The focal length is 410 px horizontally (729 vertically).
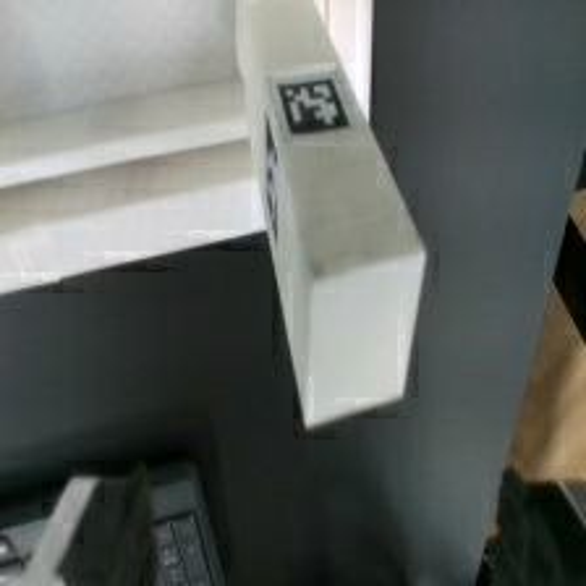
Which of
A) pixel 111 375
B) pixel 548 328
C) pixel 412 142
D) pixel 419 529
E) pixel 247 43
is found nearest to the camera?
pixel 247 43

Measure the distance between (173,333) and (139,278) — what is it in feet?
0.110

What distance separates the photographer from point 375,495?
39.7cm

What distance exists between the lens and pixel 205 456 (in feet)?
1.124

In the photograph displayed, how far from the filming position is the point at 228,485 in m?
0.361

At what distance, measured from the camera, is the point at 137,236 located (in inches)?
8.75

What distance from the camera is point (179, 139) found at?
20.5 centimetres

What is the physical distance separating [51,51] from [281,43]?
0.127 meters

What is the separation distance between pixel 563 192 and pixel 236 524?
1.002 feet

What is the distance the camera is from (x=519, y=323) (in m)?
0.331

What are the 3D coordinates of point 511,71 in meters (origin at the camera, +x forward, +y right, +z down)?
(0.248, 0.128, -0.073)

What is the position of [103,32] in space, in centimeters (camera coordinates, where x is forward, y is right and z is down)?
(20.7, -9.7, -7.2)

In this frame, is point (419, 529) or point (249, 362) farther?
point (419, 529)

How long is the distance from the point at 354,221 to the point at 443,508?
368 mm

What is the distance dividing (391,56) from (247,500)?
24.9 cm

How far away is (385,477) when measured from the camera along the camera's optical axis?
1.272 ft

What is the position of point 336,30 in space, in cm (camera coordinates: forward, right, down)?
(19.6, 1.8, -6.9)

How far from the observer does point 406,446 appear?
0.373 meters

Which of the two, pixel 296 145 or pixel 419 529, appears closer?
pixel 296 145

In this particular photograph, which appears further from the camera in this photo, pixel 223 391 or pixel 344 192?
pixel 223 391

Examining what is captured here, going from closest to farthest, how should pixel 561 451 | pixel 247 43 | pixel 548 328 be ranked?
pixel 247 43
pixel 548 328
pixel 561 451

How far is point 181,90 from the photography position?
0.221 meters

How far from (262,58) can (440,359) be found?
23.8 centimetres
